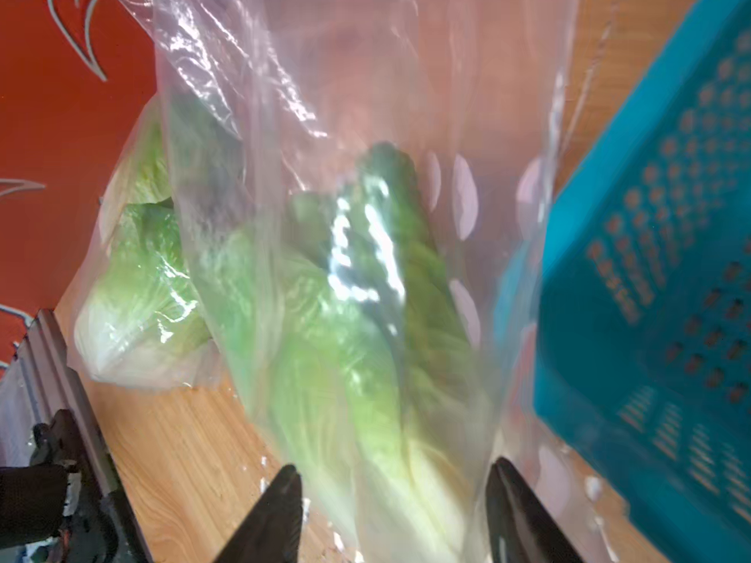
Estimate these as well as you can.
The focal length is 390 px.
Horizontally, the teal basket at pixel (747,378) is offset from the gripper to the right.
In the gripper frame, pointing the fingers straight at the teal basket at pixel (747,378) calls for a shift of 15 cm to the right and 3 cm down.
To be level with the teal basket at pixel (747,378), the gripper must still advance 7 cm.
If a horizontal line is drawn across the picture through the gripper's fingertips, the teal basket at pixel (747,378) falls above it.
